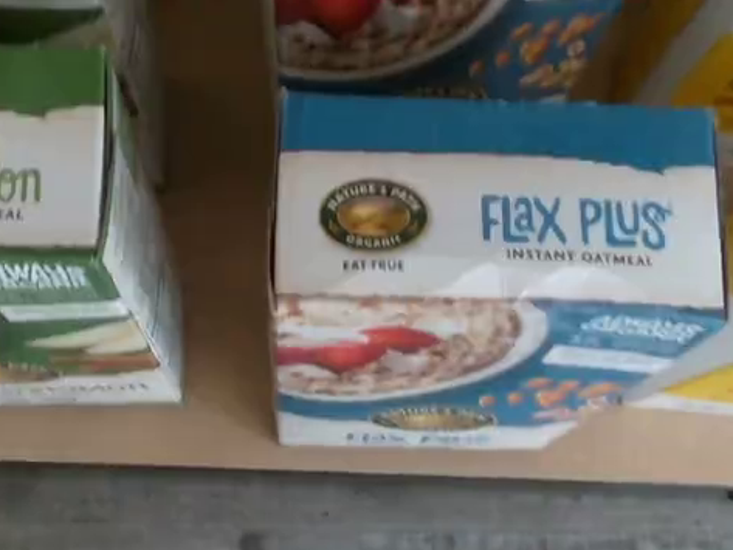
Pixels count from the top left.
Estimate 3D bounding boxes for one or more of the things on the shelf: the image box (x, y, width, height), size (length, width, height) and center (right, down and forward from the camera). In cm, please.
blue oatmeal box: [274, 93, 451, 356]; [12.1, 8.2, 20.7]; [2.7, 1.9, 35.7] cm

